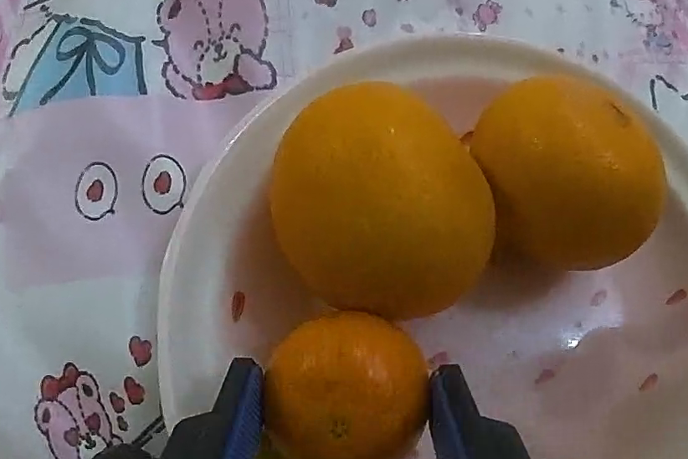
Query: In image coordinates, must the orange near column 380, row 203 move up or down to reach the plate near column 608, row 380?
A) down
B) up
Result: A
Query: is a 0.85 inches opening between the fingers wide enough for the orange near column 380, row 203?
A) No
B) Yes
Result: A
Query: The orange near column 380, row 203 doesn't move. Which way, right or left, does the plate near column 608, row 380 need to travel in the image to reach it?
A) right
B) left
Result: B
